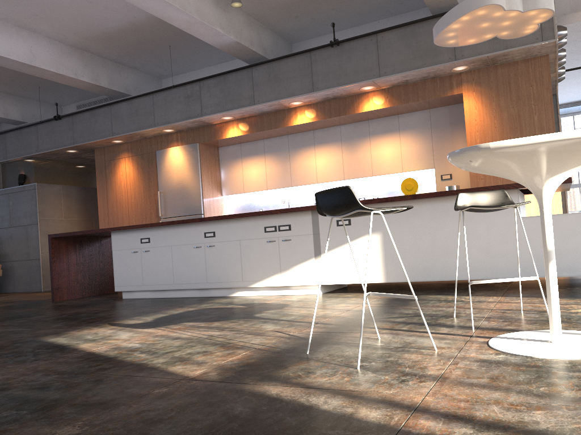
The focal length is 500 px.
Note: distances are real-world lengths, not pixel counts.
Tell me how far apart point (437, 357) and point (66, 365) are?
1.99 meters

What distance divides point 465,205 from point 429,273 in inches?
67.8

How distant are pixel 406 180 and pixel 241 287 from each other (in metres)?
3.08

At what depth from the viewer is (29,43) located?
735 cm

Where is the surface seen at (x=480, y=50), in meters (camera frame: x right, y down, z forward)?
(2.08, -2.20, 6.21)

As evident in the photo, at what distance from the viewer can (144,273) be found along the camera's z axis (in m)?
6.52

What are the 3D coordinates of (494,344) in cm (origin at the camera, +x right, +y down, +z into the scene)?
(90, 57, 246)

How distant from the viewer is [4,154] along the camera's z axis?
33.9 feet

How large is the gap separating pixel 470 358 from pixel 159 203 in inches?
303

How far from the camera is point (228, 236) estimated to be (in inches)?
234

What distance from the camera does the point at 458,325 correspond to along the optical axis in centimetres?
307

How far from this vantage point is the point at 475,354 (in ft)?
7.59

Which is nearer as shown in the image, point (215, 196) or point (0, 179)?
point (215, 196)

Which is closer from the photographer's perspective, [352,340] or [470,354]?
[470,354]

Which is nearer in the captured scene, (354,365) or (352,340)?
(354,365)

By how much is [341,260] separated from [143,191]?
540cm

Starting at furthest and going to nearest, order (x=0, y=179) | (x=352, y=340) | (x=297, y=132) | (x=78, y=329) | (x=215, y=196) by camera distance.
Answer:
(x=0, y=179), (x=215, y=196), (x=297, y=132), (x=78, y=329), (x=352, y=340)

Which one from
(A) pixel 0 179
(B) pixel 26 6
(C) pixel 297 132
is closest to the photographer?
(B) pixel 26 6

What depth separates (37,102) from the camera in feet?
34.7

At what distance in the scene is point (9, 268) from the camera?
10.3 m

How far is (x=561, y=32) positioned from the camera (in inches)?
255

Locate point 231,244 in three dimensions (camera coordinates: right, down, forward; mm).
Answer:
(-943, 195, 5914)

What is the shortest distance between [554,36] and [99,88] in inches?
277
